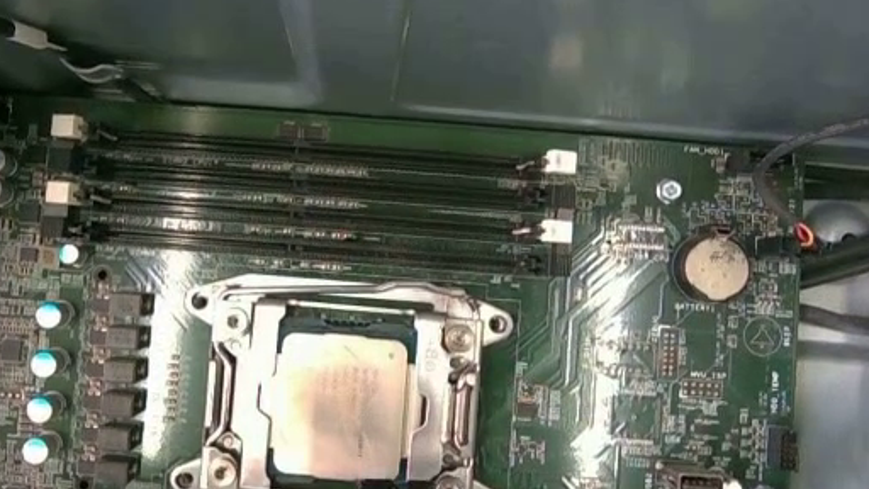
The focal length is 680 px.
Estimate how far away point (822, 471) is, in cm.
22.3
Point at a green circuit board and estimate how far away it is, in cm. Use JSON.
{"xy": [623, 372], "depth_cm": 21.2}
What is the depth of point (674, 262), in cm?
21.2
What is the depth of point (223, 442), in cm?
20.8
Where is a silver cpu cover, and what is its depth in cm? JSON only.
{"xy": [345, 404], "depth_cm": 20.3}
